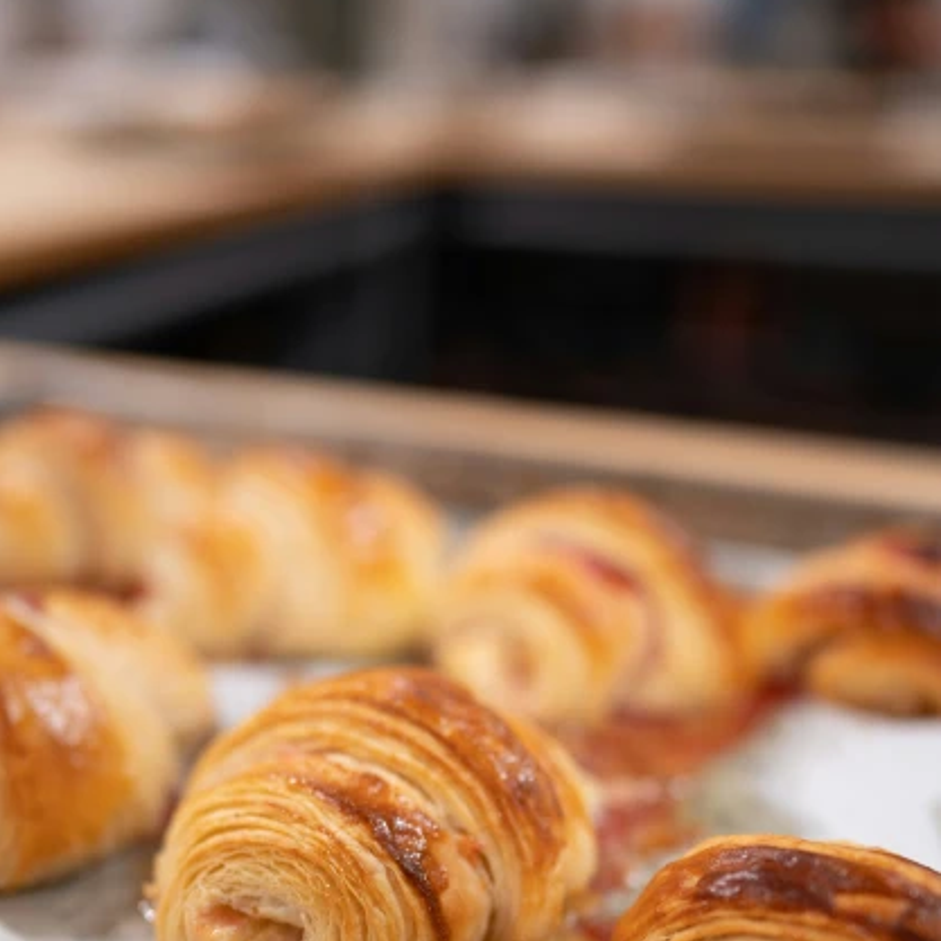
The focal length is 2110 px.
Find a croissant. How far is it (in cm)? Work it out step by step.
Position in the image: (368, 845)
Opposite edges: (161, 899), (581, 795)
Span in the image = sqrt((581 - 161)^2 + (899 - 795)^2) = 433 px
Actual span: about 9.5 cm
Distance from the camera = focal length * actual span / span in the image = 2110 * 9.5 / 433 = 46.3 cm
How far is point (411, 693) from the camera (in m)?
0.482
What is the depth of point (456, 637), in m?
0.602
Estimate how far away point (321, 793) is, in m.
0.460
